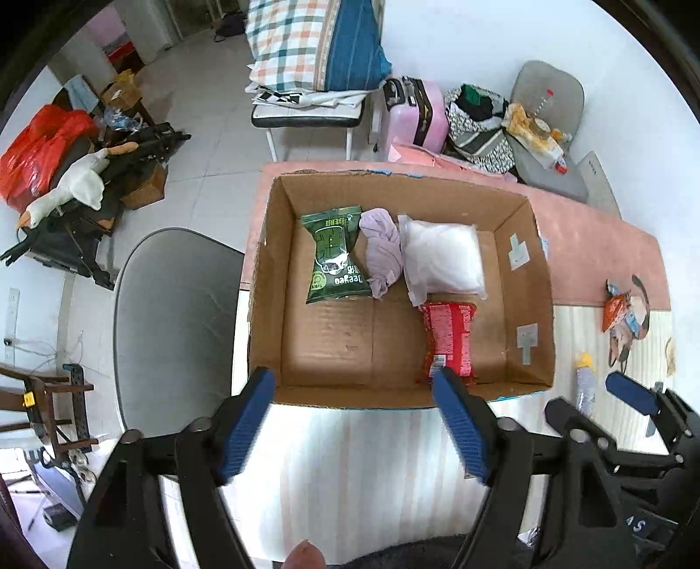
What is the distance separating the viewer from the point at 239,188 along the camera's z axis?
123.0 cm

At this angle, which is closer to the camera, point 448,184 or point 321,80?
point 448,184

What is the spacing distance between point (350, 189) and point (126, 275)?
0.30 m

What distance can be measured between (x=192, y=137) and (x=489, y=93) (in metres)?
1.76

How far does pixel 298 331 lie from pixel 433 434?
0.24 m

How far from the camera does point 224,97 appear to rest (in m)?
1.42

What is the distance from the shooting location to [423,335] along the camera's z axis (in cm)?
35.2

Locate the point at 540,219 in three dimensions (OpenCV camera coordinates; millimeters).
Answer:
(361, -149, 408)

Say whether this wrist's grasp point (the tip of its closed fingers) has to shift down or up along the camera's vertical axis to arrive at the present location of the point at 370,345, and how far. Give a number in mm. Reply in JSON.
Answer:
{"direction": "down", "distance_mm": 29}

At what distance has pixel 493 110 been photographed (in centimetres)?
84.2

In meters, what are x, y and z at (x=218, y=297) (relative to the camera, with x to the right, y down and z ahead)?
(-0.223, 0.001, 0.411)

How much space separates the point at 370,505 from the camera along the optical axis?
0.30m

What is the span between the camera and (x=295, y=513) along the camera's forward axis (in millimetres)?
296

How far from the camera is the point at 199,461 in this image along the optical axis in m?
0.06

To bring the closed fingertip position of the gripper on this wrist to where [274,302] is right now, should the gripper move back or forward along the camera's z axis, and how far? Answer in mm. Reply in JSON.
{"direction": "forward", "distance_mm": 180}

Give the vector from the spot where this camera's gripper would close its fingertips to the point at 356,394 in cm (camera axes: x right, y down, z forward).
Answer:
(0.5, 7.7, 16.2)

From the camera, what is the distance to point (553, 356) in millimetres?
243

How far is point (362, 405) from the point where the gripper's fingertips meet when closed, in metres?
0.13

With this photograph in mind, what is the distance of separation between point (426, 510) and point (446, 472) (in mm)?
73

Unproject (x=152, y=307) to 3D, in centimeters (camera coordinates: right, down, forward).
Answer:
(-25.6, 1.4, 27.5)

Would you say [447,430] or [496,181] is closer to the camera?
[447,430]

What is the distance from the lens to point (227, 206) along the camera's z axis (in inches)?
47.51

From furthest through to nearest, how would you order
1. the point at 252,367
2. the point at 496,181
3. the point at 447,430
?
the point at 496,181, the point at 447,430, the point at 252,367

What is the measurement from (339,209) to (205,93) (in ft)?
7.22

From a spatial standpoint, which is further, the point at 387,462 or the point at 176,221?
the point at 176,221

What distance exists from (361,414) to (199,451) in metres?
0.30

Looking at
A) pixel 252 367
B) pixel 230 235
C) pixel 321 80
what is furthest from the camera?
pixel 230 235
